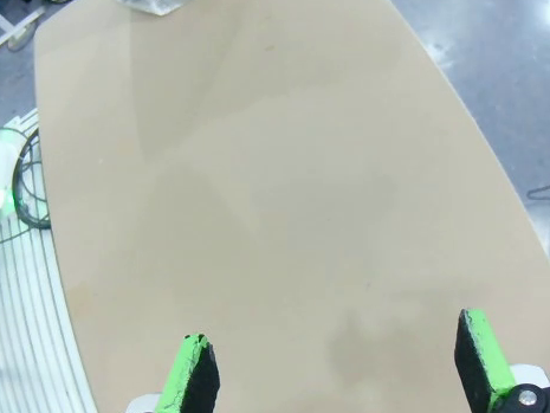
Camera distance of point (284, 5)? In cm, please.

48.8 cm.

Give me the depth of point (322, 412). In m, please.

0.350 m.

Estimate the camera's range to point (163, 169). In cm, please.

46.6 cm.

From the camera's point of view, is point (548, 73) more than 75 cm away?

Yep.

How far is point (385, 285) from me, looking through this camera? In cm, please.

36.7 cm.

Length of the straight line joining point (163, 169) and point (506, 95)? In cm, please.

109.4 cm.

